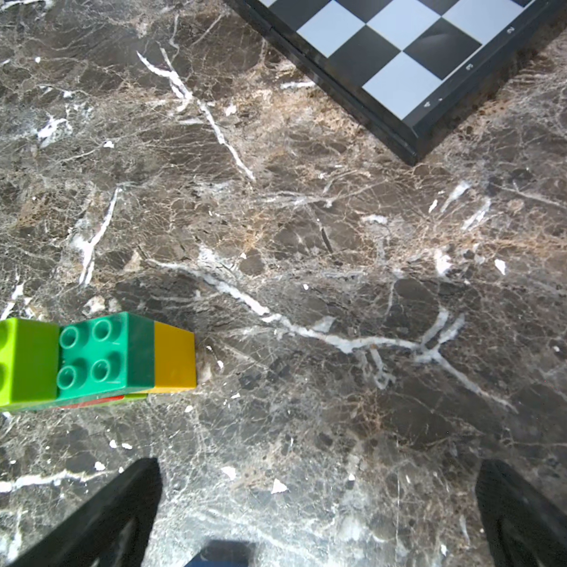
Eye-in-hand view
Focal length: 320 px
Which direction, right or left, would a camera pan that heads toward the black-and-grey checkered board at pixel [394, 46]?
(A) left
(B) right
B

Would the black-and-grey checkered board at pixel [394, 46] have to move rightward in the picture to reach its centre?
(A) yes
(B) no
B

